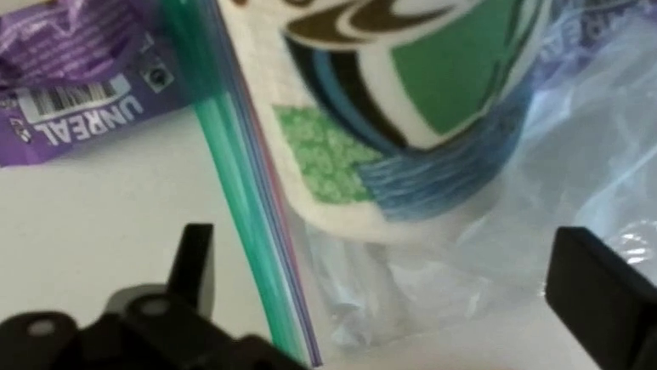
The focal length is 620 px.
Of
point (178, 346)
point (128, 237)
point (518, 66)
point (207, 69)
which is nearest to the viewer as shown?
point (178, 346)

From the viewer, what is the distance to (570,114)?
199 millimetres

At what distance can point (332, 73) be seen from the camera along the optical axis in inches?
4.28

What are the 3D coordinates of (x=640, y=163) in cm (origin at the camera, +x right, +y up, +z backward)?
(10.0, 0.7, -21.4)

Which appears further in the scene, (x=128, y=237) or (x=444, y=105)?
(x=128, y=237)

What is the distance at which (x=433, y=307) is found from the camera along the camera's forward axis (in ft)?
0.780

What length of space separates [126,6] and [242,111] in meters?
0.045

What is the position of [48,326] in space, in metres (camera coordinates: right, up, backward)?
(-0.048, -0.024, -0.102)

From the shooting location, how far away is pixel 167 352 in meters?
0.100

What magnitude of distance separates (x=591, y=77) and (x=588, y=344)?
0.080m

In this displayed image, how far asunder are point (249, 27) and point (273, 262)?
12.6cm

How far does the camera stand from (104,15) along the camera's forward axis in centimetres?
15.8

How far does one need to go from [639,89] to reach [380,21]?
12.8cm

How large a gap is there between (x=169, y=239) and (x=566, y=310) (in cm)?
12.4

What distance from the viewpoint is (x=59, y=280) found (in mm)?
215

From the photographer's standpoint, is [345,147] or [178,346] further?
[345,147]

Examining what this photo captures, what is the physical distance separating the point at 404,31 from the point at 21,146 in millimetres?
131

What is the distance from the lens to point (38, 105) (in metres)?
0.169

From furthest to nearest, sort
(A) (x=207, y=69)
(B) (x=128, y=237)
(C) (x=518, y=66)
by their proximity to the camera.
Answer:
1. (B) (x=128, y=237)
2. (A) (x=207, y=69)
3. (C) (x=518, y=66)

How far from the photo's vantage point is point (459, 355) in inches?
9.92

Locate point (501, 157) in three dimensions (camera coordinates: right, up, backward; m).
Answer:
(0.036, 0.006, -0.137)

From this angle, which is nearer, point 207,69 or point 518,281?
point 207,69

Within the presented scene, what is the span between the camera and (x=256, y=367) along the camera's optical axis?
9.1 centimetres
